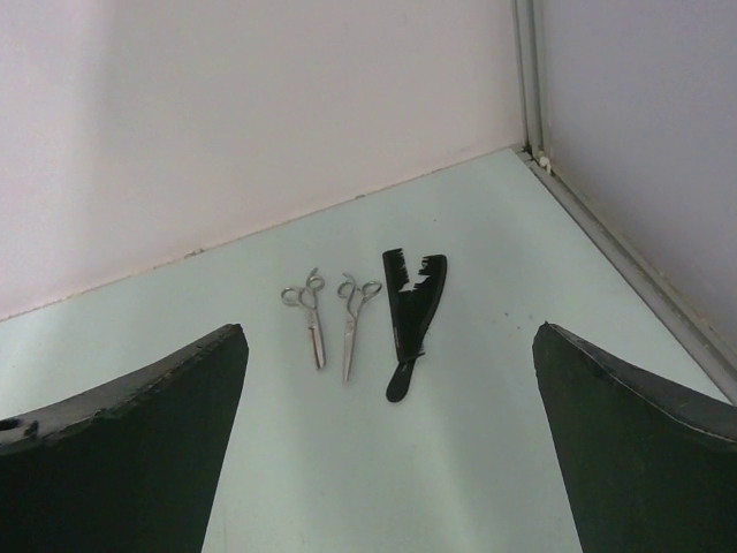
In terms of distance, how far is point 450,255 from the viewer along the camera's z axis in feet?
1.957

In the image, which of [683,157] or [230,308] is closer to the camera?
[683,157]

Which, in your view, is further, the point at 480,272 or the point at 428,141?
the point at 428,141

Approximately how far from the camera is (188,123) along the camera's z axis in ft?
2.192

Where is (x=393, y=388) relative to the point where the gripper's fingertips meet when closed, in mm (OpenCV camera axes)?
(18, 91, 329)

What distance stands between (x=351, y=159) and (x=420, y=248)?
196 millimetres

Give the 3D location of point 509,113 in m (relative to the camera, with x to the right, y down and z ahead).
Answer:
(0.210, -0.242, 0.726)

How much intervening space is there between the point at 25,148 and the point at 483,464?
0.676 m

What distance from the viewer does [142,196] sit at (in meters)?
0.719

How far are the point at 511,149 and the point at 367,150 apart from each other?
222mm

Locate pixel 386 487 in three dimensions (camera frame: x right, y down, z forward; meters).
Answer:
(0.015, 0.176, 0.410)

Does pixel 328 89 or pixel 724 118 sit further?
pixel 328 89

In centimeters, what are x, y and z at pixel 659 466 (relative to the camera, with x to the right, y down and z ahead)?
(4.8, 3.1, 7.9)

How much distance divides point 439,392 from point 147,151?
508mm

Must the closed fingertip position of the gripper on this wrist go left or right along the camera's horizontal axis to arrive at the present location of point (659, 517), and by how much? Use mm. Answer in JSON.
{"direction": "right", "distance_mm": 42}

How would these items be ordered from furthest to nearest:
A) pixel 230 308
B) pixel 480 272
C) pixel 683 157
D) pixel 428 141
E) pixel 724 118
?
pixel 428 141
pixel 230 308
pixel 480 272
pixel 683 157
pixel 724 118

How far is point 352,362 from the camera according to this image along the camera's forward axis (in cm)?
52.0

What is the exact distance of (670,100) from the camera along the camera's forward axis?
0.418 meters

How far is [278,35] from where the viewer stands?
61.9cm

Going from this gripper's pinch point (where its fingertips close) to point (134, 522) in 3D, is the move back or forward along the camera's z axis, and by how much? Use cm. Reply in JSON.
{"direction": "back", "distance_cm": 6.2}

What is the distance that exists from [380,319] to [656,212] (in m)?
0.310

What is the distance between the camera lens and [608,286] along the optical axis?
490 millimetres

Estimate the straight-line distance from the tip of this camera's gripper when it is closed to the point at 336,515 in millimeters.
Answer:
314

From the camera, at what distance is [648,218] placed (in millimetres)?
507

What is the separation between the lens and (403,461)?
16.62 inches

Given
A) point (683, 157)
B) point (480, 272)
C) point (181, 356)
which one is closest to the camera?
point (181, 356)

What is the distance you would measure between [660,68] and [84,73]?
63.4cm
